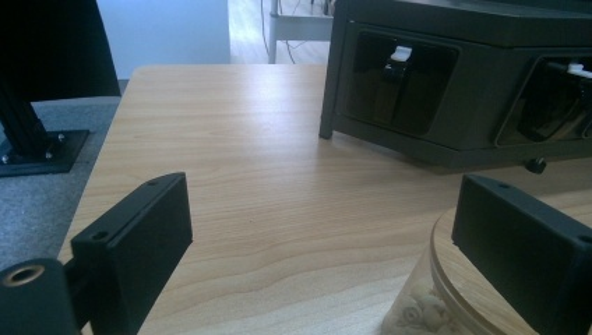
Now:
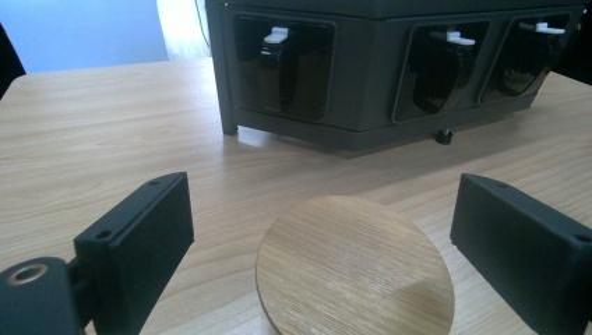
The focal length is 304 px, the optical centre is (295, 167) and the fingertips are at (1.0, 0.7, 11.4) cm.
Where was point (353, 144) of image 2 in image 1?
[450, 162]
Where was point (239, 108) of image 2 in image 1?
[341, 115]
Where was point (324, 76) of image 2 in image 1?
[438, 95]
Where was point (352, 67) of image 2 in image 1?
[468, 90]
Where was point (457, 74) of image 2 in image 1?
[571, 107]
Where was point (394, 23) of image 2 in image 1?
[520, 51]
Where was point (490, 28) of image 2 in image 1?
out of view
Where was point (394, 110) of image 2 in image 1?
[498, 134]
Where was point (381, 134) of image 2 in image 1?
[479, 155]
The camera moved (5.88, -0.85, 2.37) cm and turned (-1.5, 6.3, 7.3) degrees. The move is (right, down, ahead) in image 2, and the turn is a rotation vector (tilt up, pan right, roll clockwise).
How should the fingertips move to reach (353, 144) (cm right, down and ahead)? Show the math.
Same point in image 1: (450, 162)
Lens distortion: small
With the camera's turn undone = (450, 162) rotated by (1.5, -6.3, -7.3) degrees = (408, 138)
Parallax in x = 408 − 353 = 55 px
Pixels from centre = 408 − 295 = 113 px
Depth = (focal length × move right − pixels from centre × move ahead) / parallax = (304 × 5.88 − 113 × 2.37) / 55 = (1787.52 − 267.81) / 55 = 1519.71 / 55 = 27.6 cm
Right of the camera = (x − centre x) × depth / focal length = (353 − 295) × 27.6 / 304 = 5.3 cm
Down from the camera = (y − centre y) × depth / focal length = (144 − 167) × 27.6 / 304 = -2.1 cm
From the fingertips = (right, down, depth) − fingertips = (5.3, -2.1, 27.6) − (1.0, 0.7, 11.4) = (4.3, -2.8, 16.2) cm
Between the fingers? no
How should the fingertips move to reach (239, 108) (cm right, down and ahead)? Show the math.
Same point in image 1: (341, 115)
Lens distortion: small
With the camera's turn undone = (341, 115) rotated by (1.5, -6.3, -7.3) degrees = (300, 104)
Parallax in x = 300 − 239 = 61 px
Pixels from centre = 300 − 295 = 5 px
Depth = (focal length × move right − pixels from centre × move ahead) / parallax = (304 × 5.88 − 5 × 2.37) / 61 = (1787.52 − 11.85) / 61 = 1775.67 / 61 = 29.1 cm
Right of the camera = (x − centre x) × depth / focal length = (239 − 295) × 29.1 / 304 = -5.4 cm
Down from the camera = (y − centre y) × depth / focal length = (108 − 167) × 29.1 / 304 = -5.6 cm
From the fingertips = (right, down, depth) − fingertips = (-5.4, -5.6, 29.1) − (1.0, 0.7, 11.4) = (-6.4, -6.3, 17.7) cm
Between the fingers? no
